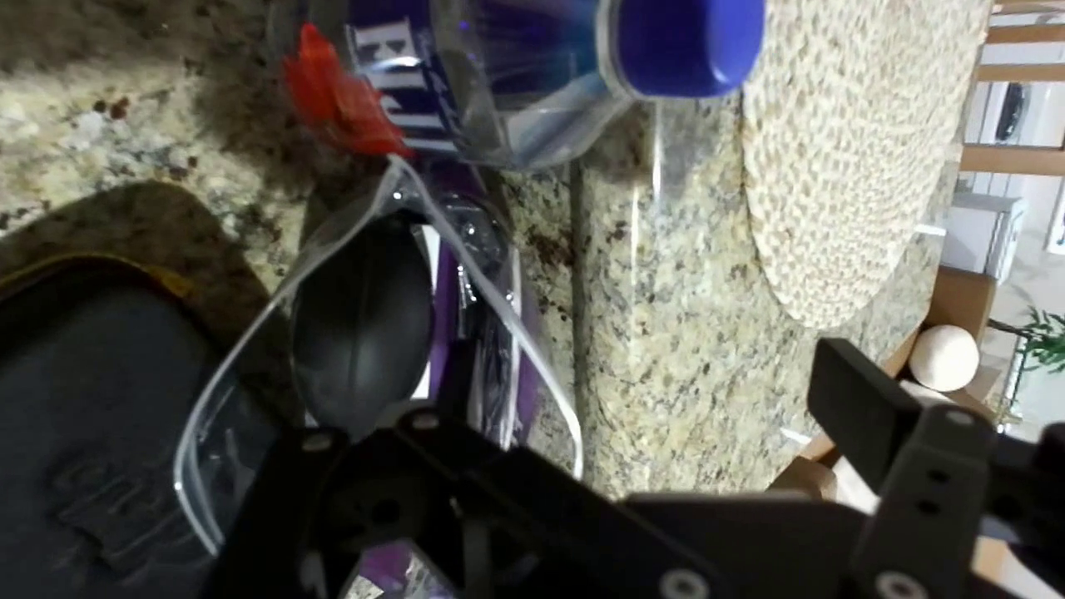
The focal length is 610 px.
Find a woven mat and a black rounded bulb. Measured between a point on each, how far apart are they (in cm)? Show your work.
Woven mat: pixel (840, 150), depth: about 35.1 cm
Black rounded bulb: pixel (362, 329), depth: about 21.1 cm
Difference across the image: about 25.4 cm
Depth difference = 35.1 - 21.1 = 14.0 cm
Total distance = sqrt(difference across the image^2 + depth difference^2) = sqrt(25.4^2 + 14.0^2) = 29.0 cm
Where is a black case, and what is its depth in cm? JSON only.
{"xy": [108, 416], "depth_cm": 17.6}
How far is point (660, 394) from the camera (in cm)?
27.8
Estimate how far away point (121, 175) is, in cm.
21.4
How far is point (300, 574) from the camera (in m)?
0.079
